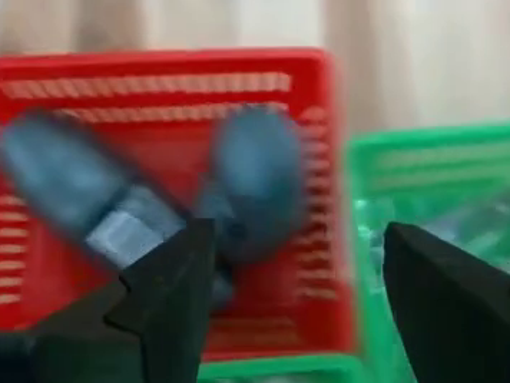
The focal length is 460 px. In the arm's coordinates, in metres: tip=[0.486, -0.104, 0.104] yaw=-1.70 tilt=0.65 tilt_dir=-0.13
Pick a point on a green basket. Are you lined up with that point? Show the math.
Green basket: at (335, 372)
Going straight down, the gripper lands at: (278, 264)
Gap right in the picture ≈ 0.016 m
Gap up in the picture ≈ -0.037 m
Picture right, in the arm's axes = (cos(yaw), sin(yaw)) = (cos(-1.70), sin(-1.70)) = (-0.129, -0.992)
Picture up, in the arm's axes = (-sin(yaw), cos(yaw)) = (0.992, -0.129)
Move = gap right * picture right + gap up * picture up = 0.016 * (-0.129, -0.992) + (-0.037) * (0.992, -0.129) = (-0.039, -0.011) m
New position = tip + move = (0.486, -0.104) + (-0.039, -0.011) = (0.447, -0.115) m
Distance to move = sqrt((-0.039)^2 + (-0.011)^2) = 0.041 m
Lined up (within 0.02 m)? 0.041 >= 0.02, so no
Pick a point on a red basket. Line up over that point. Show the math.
Red basket: at (2, 274)
Going straight down, the gripper lands at: (278, 264)
Gap right in the picture ≈ -0.118 m
Gap up in the picture ≈ -0.005 m
Picture right, in the arm's axes = (cos(yaw), sin(yaw)) = (cos(-1.70), sin(-1.70)) = (-0.129, -0.992)
Picture up, in the arm's axes = (-sin(yaw), cos(yaw)) = (0.992, -0.129)
Move = gap right * picture right + gap up * picture up = -0.118 * (-0.129, -0.992) + (-0.005) * (0.992, -0.129) = (0.010, 0.118) m
New position = tip + move = (0.486, -0.104) + (0.010, 0.118) = (0.496, 0.014) m
Distance to move = sqrt(0.010^2 + 0.118^2) = 0.118 m
Lined up already (within 0.02 m)? 0.118 >= 0.02, so no
